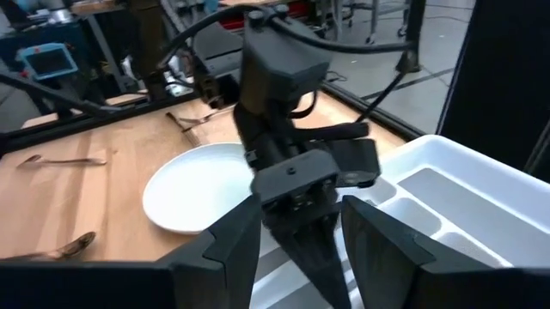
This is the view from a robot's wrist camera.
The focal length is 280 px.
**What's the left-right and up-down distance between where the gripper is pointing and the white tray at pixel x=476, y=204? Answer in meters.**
0.245 to the right, then 0.125 down

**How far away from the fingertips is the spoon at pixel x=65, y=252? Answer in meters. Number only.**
0.394

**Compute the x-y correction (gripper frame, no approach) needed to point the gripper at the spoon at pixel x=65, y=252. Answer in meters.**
0.286 to the left, then 0.188 down

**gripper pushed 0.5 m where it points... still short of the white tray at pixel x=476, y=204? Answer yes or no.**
no

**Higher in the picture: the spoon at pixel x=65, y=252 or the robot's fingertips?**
the robot's fingertips

